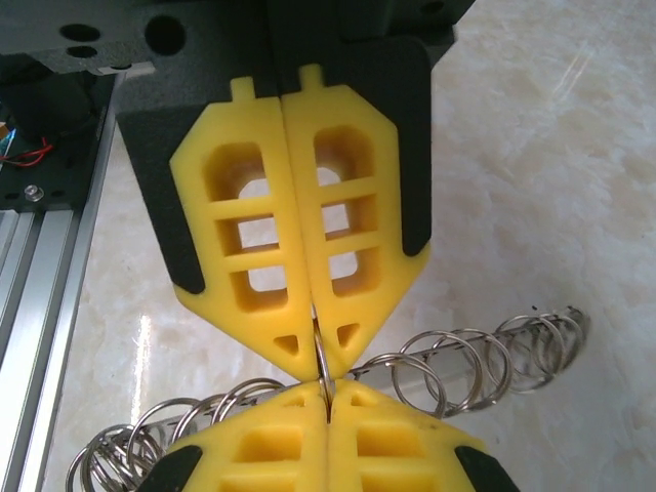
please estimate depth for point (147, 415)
248 millimeters
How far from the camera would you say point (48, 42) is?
75 millimeters
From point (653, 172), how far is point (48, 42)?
487 millimeters
